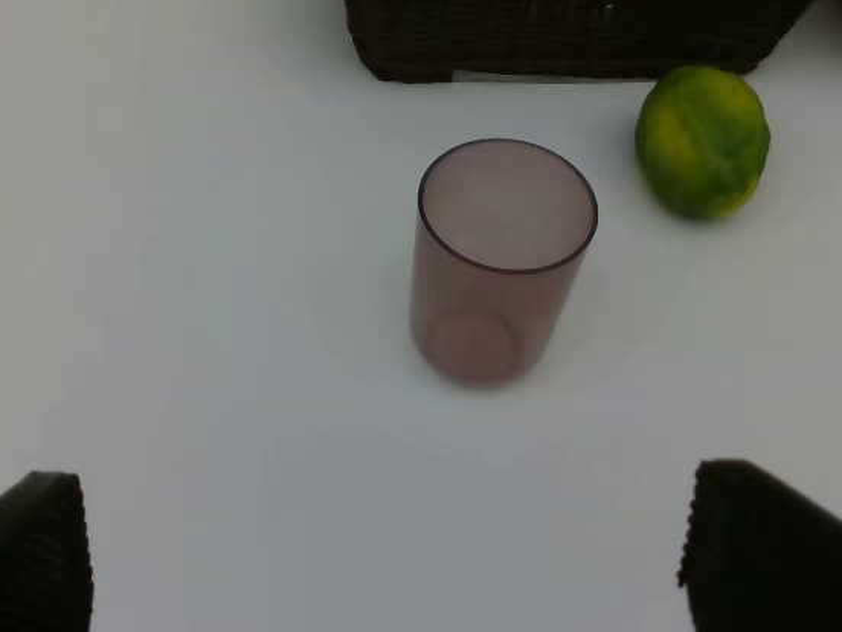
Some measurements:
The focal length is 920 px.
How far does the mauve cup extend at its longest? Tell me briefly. Roughly 10.2 cm at its longest.
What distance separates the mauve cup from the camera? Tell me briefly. About 36.9 cm.
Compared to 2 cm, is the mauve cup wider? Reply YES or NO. YES
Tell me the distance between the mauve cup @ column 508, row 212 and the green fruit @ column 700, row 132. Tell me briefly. Roughly 12.4 cm in a straight line.
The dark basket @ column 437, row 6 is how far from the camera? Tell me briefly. The depth is 47.4 cm.
